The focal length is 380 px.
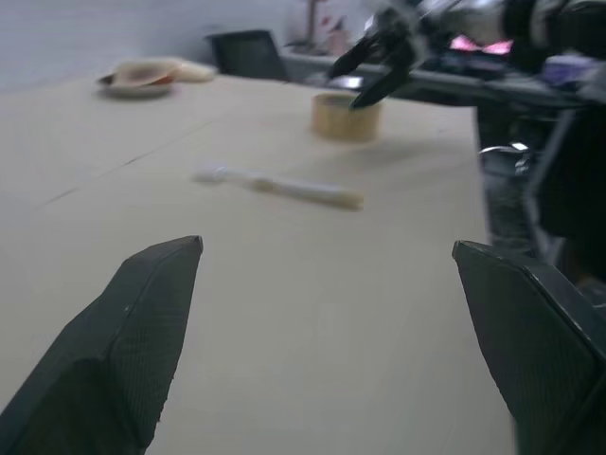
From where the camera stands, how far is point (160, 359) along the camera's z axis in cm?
7.1

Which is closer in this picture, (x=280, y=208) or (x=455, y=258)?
(x=455, y=258)

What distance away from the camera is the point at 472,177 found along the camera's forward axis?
43.9 cm

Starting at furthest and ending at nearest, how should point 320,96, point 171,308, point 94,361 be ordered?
point 320,96 > point 171,308 > point 94,361

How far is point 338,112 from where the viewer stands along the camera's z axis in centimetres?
49.3

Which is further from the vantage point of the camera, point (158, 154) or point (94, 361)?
point (158, 154)

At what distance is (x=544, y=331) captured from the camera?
0.065 metres

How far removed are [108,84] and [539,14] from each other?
2.341 feet

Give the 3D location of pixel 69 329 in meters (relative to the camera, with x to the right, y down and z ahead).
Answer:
(-0.038, 0.016, 0.060)

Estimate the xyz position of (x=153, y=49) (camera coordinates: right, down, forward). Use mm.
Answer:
(-338, -406, 837)

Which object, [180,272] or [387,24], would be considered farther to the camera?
[387,24]

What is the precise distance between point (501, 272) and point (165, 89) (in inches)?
30.17

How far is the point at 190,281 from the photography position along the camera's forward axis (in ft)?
0.302

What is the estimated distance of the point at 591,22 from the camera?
0.353 m

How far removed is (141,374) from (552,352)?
71 millimetres

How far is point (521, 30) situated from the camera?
0.398 metres

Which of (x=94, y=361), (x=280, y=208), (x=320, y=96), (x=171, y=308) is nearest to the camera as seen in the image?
(x=94, y=361)

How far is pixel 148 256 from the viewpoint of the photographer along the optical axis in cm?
7.7

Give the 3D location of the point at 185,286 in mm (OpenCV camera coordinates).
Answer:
(-28, 14, 87)

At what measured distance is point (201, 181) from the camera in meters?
0.380

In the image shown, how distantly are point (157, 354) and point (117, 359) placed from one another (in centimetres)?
1.2

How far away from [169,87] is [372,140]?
1.461 feet
